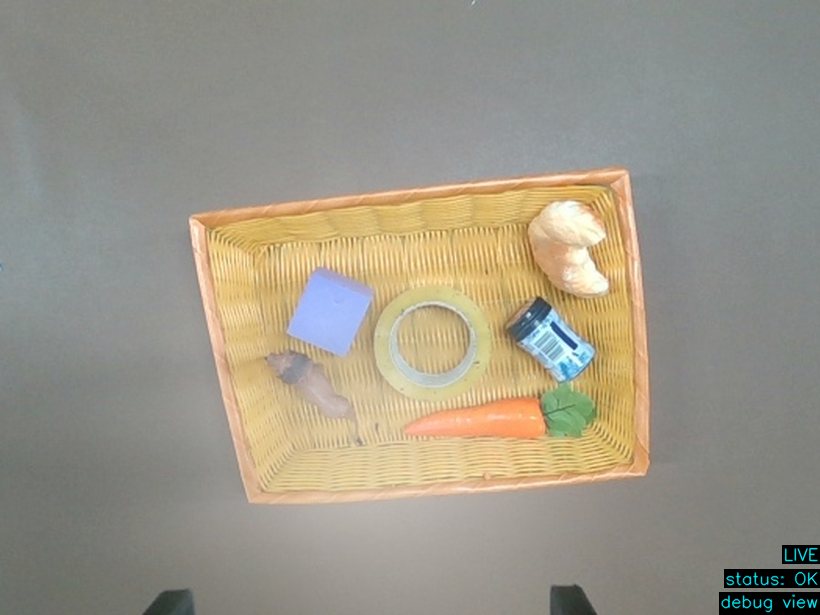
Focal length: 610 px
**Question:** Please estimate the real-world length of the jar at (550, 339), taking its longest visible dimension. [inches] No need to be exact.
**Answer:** 3

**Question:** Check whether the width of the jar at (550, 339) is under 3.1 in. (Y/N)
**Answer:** Y

